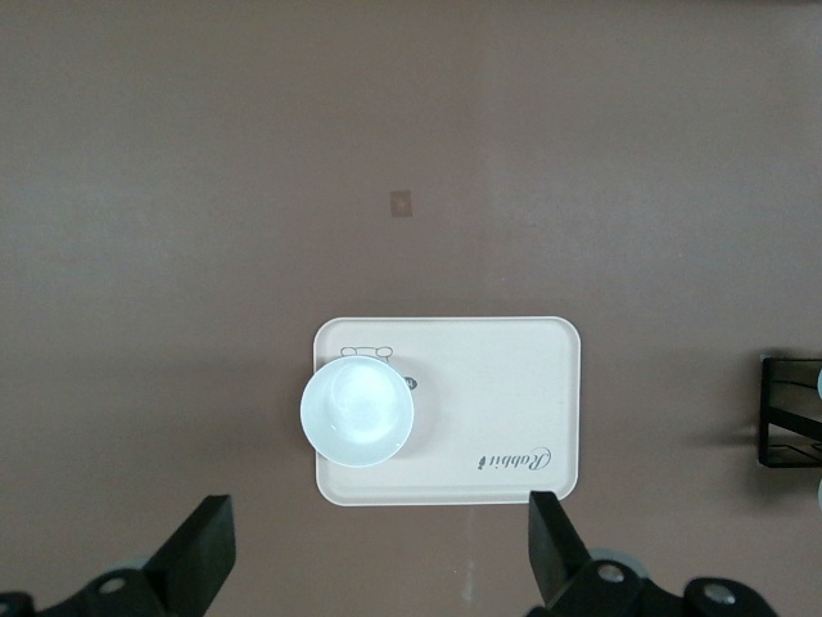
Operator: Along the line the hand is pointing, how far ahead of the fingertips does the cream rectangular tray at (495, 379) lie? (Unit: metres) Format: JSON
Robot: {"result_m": 0.413}
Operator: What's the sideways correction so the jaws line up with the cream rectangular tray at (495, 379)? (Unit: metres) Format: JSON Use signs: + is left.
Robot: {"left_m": -0.103}
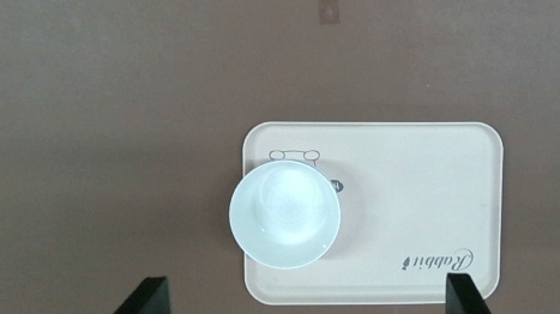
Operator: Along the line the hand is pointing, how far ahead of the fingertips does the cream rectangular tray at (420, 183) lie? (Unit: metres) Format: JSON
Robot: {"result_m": 0.388}
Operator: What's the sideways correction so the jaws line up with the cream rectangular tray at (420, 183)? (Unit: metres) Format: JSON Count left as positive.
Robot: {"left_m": -0.106}
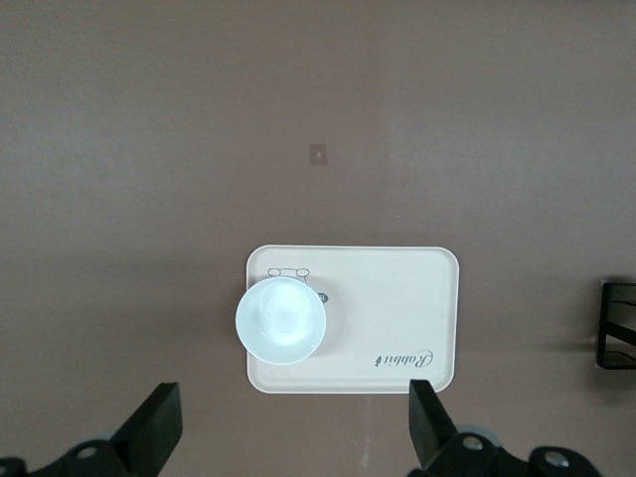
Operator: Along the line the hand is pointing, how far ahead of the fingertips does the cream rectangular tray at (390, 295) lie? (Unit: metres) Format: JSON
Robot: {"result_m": 0.398}
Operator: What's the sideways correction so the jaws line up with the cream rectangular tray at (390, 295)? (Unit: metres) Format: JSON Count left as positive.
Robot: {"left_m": -0.111}
